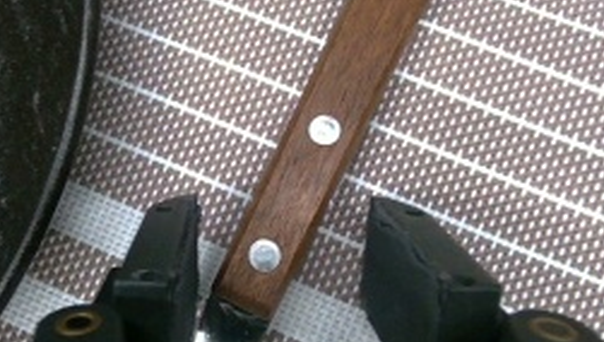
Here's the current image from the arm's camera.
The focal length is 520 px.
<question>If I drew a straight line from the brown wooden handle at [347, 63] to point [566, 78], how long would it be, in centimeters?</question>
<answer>Around 5.7 cm</answer>
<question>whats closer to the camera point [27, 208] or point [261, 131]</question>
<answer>Point [27, 208]</answer>
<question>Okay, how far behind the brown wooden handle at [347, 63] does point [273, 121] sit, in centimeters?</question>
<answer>Around 2.1 cm</answer>
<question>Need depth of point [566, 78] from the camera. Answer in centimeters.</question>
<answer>Around 12.5 cm</answer>
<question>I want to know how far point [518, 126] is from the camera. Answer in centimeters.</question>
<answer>Around 12.2 cm</answer>
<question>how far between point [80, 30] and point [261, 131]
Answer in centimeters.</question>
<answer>Around 4.3 cm</answer>
